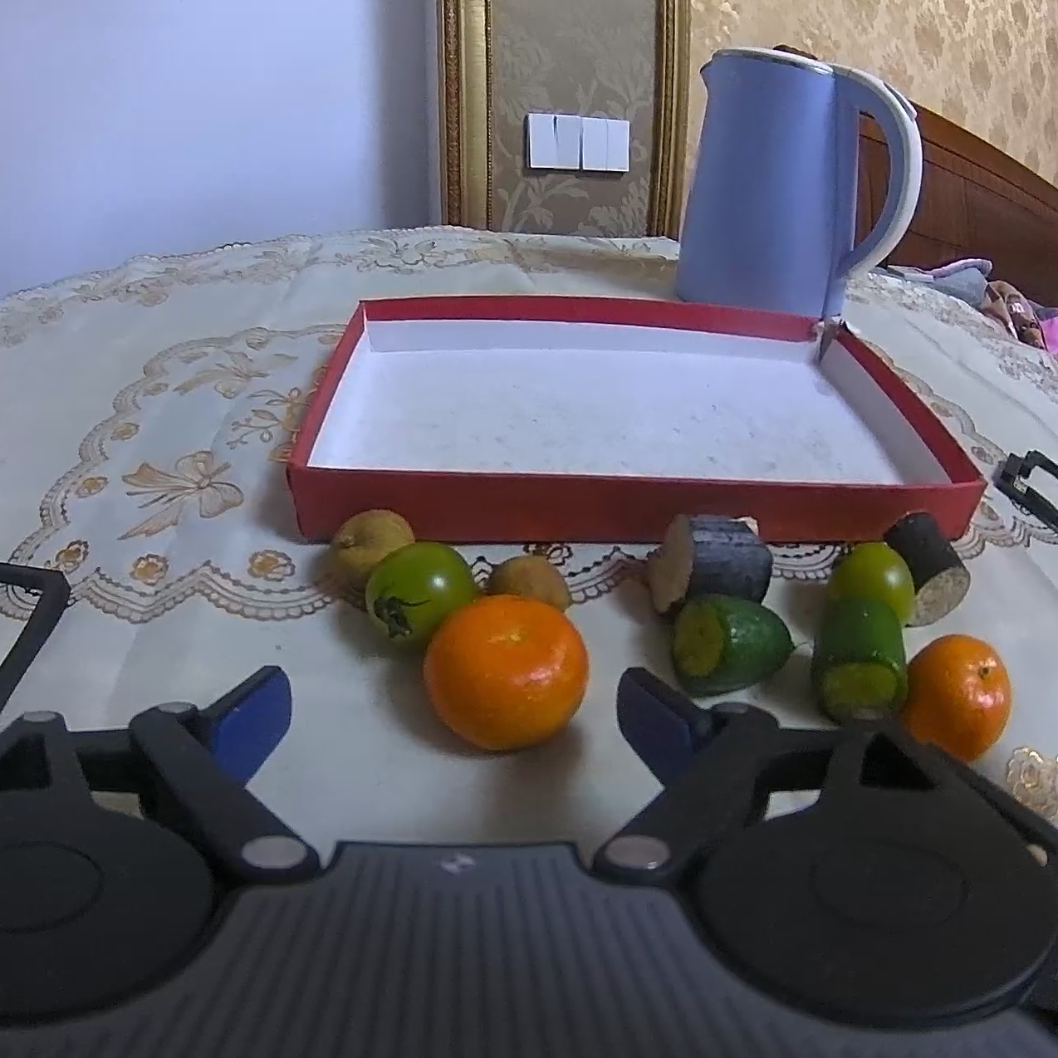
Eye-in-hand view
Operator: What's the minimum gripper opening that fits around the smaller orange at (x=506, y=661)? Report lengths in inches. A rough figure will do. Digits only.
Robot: 2
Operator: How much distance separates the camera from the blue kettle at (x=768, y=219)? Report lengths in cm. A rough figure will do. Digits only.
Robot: 39
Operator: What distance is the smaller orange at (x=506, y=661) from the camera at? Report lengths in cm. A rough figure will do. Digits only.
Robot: 16
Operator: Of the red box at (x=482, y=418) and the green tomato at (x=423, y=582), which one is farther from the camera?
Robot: red box
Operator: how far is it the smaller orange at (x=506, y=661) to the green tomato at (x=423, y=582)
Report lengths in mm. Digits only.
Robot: 40
